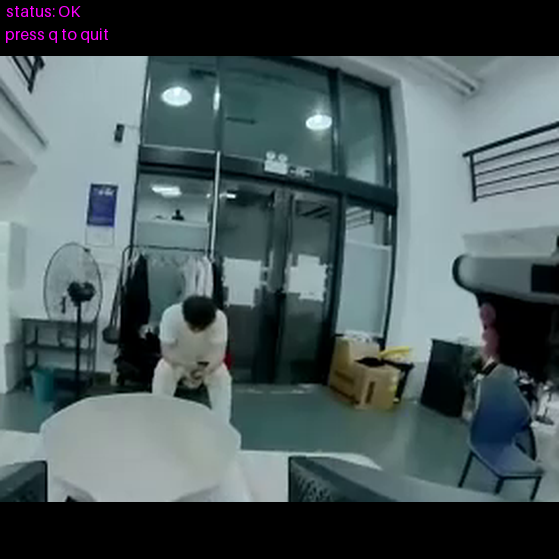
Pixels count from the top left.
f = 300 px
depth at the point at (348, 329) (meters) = 4.44
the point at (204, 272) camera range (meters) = 2.95
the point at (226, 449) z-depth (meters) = 0.41
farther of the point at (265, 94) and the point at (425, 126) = point at (425, 126)
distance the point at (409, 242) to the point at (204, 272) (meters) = 3.09
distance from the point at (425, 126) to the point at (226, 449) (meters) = 5.82
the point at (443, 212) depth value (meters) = 4.87
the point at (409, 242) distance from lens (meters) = 4.51
